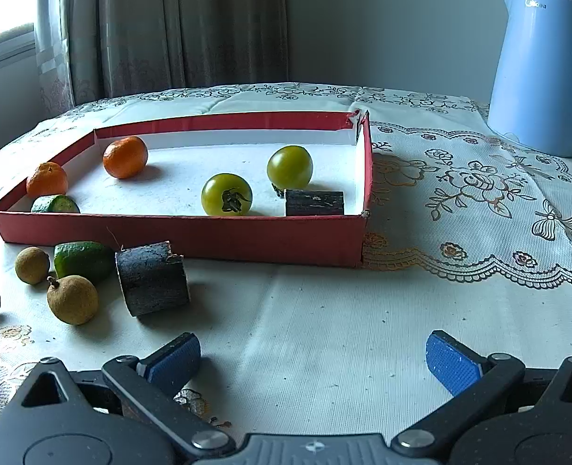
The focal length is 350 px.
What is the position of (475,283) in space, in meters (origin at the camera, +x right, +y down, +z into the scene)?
(0.110, 0.028, 0.181)

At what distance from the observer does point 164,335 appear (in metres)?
0.163

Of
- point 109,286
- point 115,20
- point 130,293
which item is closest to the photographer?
point 130,293

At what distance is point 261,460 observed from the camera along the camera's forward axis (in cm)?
5.0

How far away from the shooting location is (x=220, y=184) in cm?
22.6

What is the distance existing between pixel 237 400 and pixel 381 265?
0.372 ft

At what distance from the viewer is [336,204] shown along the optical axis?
192mm

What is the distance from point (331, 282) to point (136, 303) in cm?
10.4

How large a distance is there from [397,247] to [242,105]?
1.261 ft

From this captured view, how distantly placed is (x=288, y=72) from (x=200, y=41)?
0.448 meters

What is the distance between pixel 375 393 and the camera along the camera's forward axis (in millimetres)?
131

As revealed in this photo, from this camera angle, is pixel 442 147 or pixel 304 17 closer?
pixel 442 147

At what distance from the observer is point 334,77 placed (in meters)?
1.220

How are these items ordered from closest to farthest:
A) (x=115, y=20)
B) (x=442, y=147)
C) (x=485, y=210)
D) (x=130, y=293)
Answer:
(x=130, y=293) < (x=485, y=210) < (x=442, y=147) < (x=115, y=20)

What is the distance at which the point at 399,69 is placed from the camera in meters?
1.062

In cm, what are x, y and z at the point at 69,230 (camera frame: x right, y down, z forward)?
(-15.0, -0.4, 21.0)

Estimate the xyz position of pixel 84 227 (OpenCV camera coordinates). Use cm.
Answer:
(-13.4, -0.5, 20.5)

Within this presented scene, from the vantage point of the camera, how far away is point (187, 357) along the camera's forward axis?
0.399 feet

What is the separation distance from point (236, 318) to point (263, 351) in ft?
0.082

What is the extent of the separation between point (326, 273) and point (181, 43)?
1.011 metres

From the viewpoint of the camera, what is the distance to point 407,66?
40.88 inches

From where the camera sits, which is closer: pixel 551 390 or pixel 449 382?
pixel 551 390

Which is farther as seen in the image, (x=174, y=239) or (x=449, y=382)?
(x=174, y=239)
